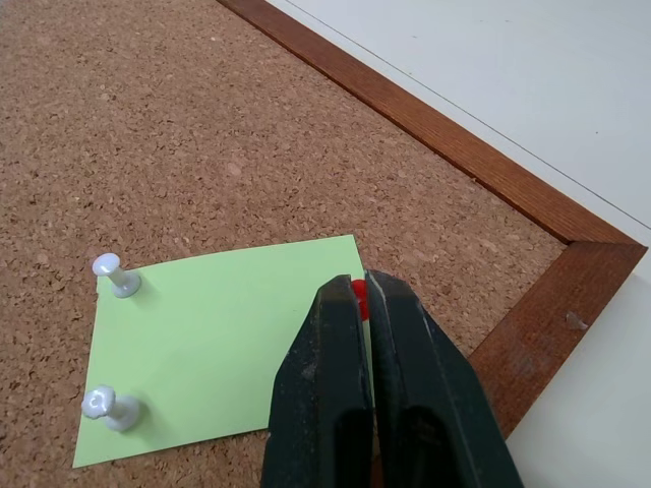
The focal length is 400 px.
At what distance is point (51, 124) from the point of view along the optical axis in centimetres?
14.5

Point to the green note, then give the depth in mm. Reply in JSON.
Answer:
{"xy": [224, 346], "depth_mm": 105}

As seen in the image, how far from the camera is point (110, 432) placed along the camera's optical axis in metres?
0.092

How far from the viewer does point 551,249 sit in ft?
0.425

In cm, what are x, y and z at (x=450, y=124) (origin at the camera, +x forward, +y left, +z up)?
(15.7, -5.1, 4.7)

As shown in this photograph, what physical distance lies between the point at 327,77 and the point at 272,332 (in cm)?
11.7

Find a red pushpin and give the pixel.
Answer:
(361,296)

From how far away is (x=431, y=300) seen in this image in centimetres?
11.6

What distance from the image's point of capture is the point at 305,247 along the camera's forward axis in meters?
0.123

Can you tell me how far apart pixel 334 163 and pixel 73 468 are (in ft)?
0.373

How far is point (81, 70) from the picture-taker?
164 mm

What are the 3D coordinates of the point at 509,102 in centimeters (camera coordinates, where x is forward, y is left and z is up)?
(19.2, -9.1, 6.9)

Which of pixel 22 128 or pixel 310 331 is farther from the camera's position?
pixel 22 128

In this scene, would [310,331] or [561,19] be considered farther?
[561,19]

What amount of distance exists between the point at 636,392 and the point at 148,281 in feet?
0.474

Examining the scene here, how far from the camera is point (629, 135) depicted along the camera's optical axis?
184 mm

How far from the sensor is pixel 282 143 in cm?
14.8

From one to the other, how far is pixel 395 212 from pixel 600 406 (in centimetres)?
8.1
